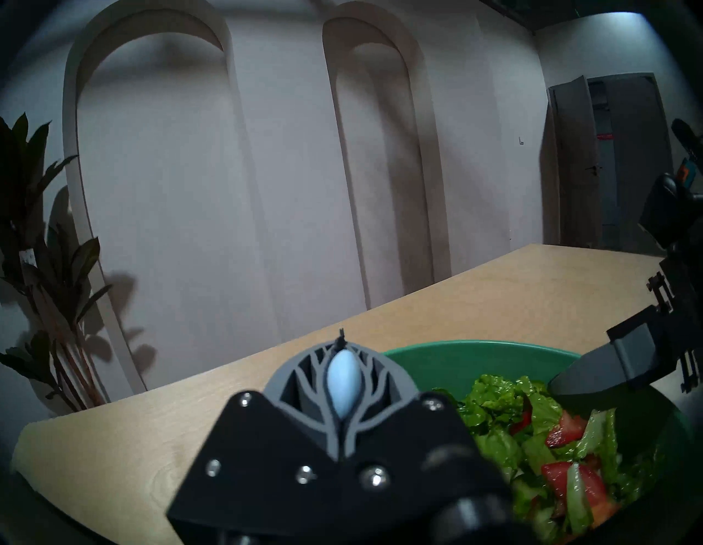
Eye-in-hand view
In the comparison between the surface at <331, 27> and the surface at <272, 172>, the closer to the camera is the surface at <272, 172>.
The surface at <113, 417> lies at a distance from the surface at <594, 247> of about 4.49 m.
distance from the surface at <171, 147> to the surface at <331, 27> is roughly 1.27 m
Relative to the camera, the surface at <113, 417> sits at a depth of 0.27 m.
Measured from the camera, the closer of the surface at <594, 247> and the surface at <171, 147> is the surface at <171, 147>.
